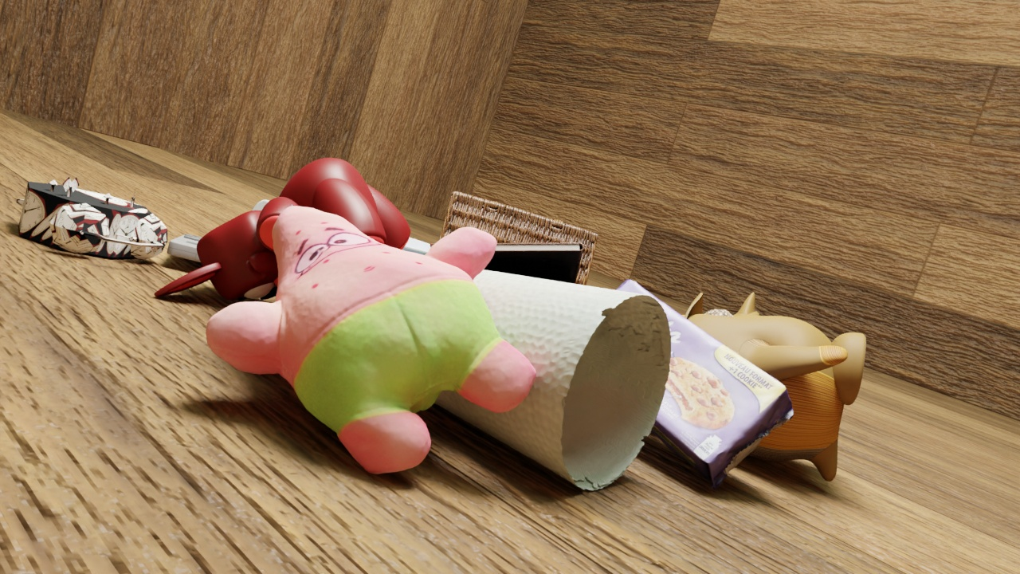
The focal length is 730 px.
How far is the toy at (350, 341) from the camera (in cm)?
46.8
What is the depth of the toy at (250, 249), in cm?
68.0
